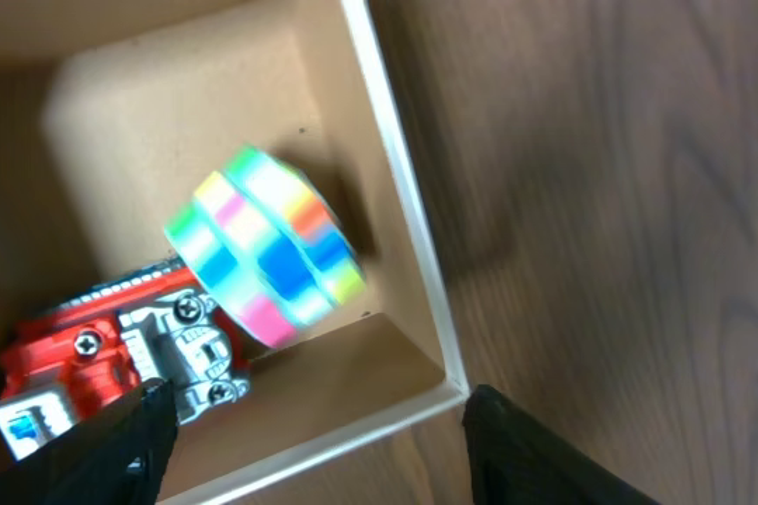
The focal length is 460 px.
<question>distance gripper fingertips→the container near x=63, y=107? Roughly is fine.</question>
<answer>about 8 inches</answer>
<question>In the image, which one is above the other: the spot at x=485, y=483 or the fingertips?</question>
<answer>the fingertips</answer>
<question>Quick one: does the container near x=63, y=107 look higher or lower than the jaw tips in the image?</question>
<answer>higher</answer>
